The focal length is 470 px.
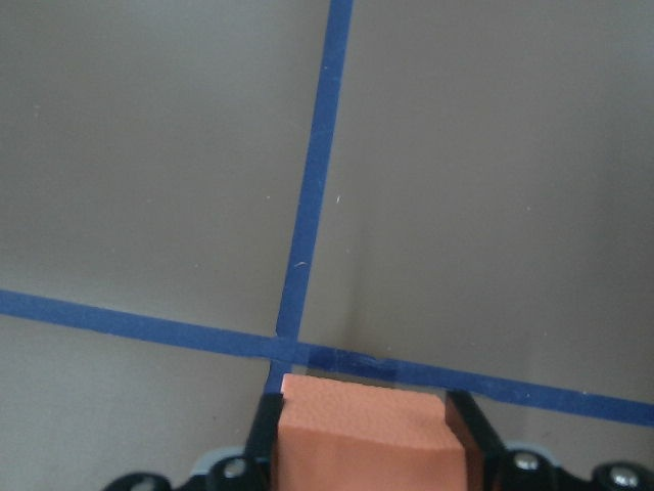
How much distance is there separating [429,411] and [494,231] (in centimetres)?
9.3

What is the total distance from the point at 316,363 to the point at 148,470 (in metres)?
0.082

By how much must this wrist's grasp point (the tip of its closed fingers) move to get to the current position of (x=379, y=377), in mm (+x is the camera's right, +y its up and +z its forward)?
(10, 2, 41)

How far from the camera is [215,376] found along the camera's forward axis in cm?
20.0

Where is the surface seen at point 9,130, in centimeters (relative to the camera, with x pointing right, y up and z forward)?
(-13.8, 5.1, 20.4)

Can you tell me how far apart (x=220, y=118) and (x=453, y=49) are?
0.355 feet

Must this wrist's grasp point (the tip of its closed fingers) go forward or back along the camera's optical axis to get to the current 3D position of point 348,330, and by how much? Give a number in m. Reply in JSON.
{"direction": "forward", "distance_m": 0.042}

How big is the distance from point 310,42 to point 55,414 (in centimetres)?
19.3

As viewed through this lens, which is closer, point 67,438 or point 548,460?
point 548,460

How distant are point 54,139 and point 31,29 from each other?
0.168ft

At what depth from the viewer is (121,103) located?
8.13 inches

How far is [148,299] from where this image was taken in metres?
0.201

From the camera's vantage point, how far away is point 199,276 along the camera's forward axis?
203 mm

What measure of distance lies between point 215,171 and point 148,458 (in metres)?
0.124

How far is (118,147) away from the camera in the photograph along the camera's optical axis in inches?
8.08

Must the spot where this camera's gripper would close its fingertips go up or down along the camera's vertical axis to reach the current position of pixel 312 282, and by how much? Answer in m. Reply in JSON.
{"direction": "up", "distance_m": 0.042}

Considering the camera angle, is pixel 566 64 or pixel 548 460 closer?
pixel 548 460

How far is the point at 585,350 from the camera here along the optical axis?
0.673 feet

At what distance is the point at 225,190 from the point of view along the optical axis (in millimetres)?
205

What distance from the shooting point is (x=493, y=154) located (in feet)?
0.687

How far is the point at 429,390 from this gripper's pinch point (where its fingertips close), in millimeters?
52

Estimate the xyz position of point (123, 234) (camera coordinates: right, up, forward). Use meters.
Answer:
(-0.088, 0.005, 0.203)

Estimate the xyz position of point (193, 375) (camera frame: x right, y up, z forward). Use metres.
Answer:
(-0.057, -0.054, 0.200)

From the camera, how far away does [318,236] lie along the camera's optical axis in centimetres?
20.5
